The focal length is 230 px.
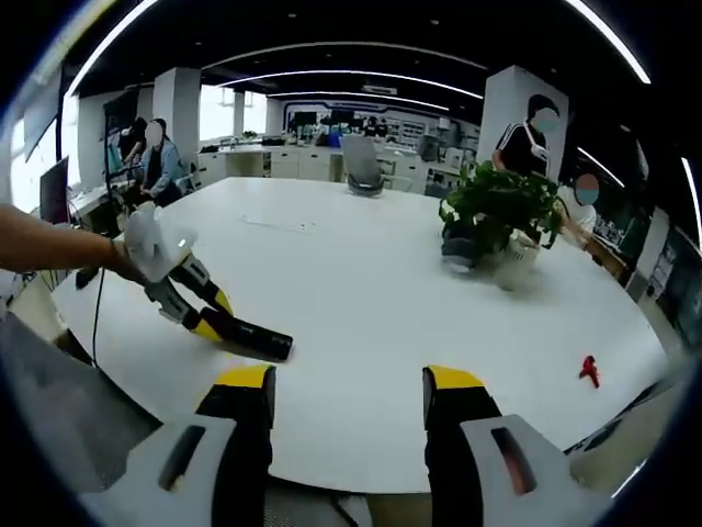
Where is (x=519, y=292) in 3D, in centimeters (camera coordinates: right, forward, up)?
(44.2, 48.4, -7.4)

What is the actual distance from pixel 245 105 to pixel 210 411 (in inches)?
252.19

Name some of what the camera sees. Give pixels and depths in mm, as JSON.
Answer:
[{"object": "potted green plant", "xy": [499, 217], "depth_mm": 495}, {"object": "table", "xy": [362, 275], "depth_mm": 488}]

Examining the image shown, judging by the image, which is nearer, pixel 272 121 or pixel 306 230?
pixel 306 230

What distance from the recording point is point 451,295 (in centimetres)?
45.3

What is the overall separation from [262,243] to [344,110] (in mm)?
5467

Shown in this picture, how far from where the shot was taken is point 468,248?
492 millimetres

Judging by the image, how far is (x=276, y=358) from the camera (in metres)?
0.293

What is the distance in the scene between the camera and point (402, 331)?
1.195 ft

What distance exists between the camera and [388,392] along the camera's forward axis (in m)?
0.267

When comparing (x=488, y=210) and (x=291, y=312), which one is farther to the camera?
(x=488, y=210)

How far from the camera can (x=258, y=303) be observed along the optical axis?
1.251 feet

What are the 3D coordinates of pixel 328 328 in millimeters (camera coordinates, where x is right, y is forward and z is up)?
(-33, 354, -101)

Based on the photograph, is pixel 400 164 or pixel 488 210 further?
pixel 400 164

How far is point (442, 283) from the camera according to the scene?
48.9 centimetres

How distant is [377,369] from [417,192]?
249.3 centimetres

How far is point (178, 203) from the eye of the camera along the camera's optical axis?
2.608 ft

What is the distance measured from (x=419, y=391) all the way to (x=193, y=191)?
2.453 meters
